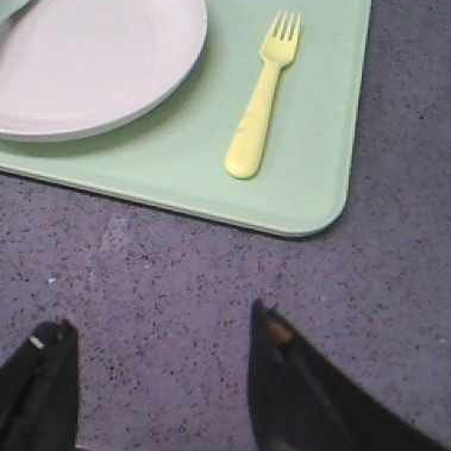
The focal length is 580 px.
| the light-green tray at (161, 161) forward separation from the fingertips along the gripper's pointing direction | 0.27 metres |
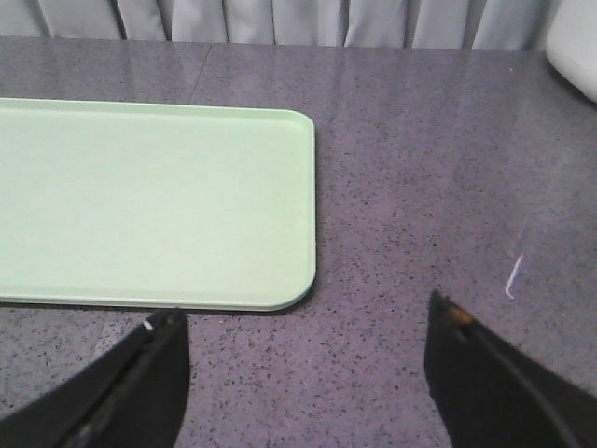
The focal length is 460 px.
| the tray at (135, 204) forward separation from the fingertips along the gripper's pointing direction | 0.26 metres |
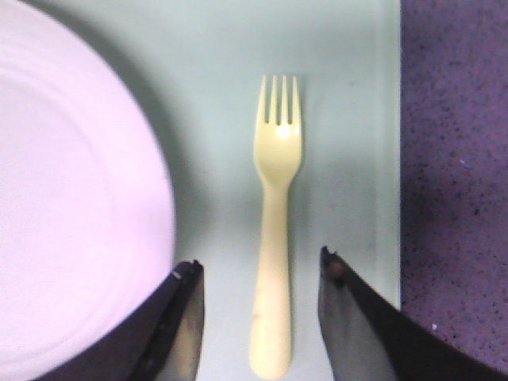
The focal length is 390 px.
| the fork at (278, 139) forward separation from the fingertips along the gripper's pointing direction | 0.10 metres |
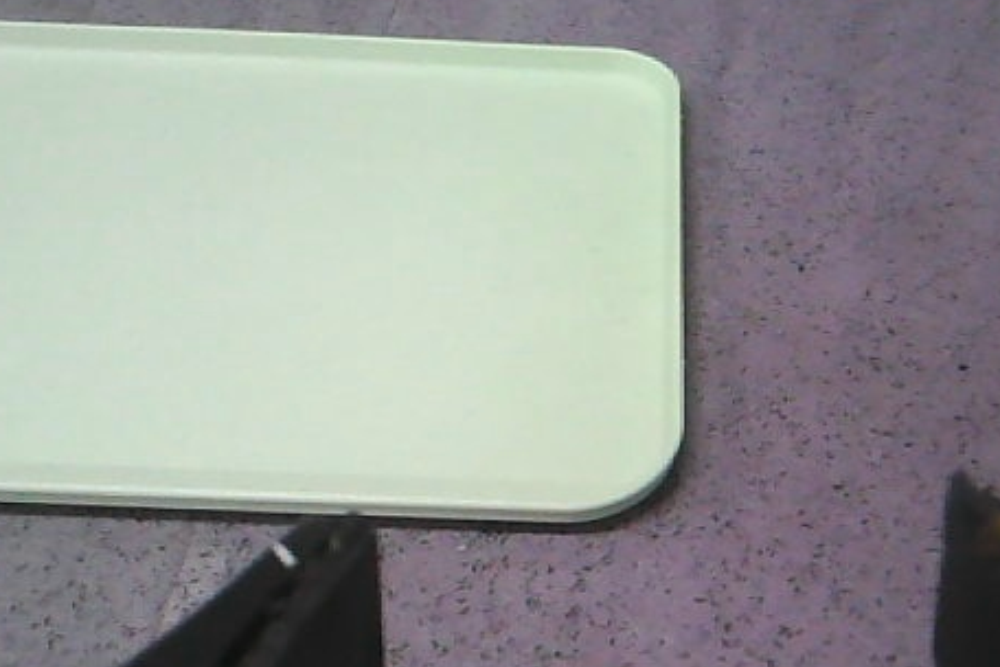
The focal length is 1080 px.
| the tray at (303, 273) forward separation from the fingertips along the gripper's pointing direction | 0.26 metres |
